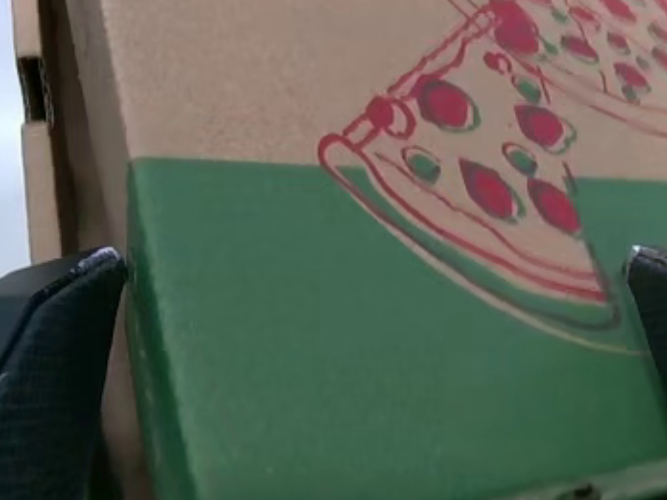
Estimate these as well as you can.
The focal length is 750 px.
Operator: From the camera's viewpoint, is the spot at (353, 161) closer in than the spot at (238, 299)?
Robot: no
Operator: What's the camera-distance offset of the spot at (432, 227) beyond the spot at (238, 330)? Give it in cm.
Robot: 2.1
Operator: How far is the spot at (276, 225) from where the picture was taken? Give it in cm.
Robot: 9.3
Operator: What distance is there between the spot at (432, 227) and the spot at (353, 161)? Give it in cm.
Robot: 1.4
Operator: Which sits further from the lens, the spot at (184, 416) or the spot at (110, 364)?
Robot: spot at (110, 364)
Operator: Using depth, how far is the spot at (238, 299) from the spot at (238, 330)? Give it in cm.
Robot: 0.4
